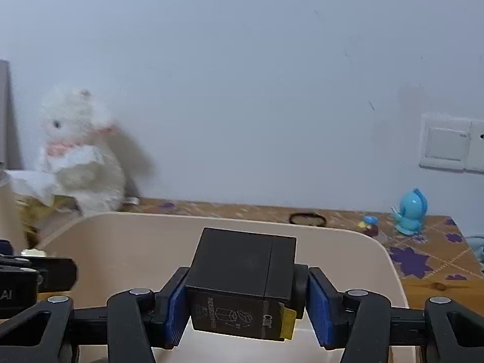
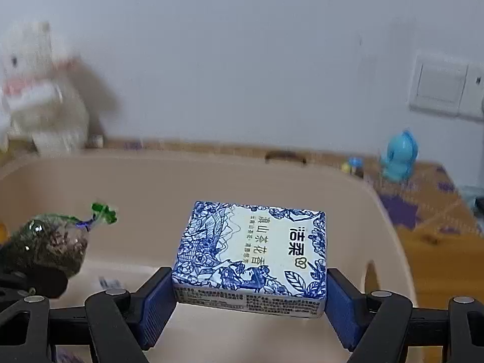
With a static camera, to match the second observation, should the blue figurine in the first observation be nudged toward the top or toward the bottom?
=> toward the top
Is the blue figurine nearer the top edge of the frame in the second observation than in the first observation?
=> yes
